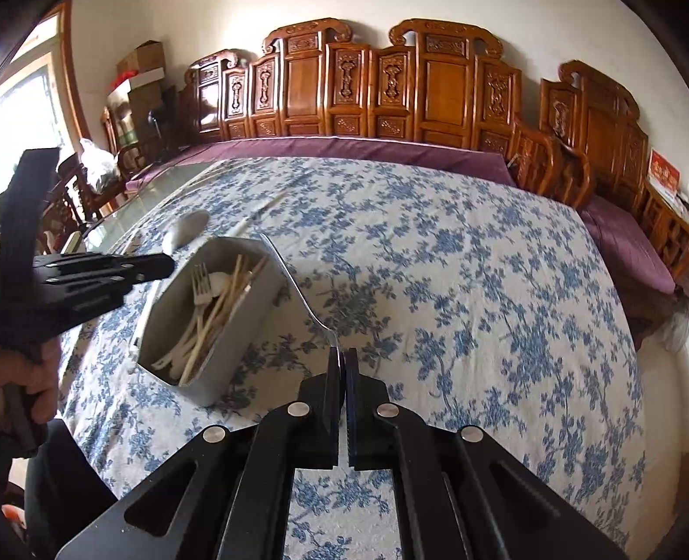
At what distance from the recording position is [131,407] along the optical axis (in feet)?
0.733

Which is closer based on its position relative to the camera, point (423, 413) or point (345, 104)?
point (423, 413)

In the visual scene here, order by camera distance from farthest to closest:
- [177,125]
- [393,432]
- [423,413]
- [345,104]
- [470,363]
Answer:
[177,125], [345,104], [470,363], [423,413], [393,432]

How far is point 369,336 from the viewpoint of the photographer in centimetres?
28.9

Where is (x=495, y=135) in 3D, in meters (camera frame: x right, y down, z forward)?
(0.674, -0.651, 0.936)

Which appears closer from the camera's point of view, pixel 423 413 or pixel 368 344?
pixel 423 413

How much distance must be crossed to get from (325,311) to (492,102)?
119.6cm

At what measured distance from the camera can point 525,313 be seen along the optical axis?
0.292m

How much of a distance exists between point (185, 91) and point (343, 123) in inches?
49.66

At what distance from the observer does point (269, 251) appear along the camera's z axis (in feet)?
1.096

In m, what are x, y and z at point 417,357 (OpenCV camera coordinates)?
(0.077, 0.081, 0.266)

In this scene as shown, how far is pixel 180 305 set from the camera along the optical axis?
1.011 ft

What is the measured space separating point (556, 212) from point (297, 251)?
0.577 metres

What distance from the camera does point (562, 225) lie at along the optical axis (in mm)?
430

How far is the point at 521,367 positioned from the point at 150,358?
17.19 inches

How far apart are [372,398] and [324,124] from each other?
1395mm

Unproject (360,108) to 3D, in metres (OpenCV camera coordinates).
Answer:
(0.075, -0.824, 1.099)

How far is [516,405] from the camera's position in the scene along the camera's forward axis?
0.213 metres

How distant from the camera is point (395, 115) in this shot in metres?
1.064

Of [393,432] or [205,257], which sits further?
[205,257]

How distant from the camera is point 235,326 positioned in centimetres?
25.5

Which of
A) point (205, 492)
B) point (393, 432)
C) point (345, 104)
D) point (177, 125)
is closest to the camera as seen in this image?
point (205, 492)

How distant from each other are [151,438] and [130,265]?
0.201m
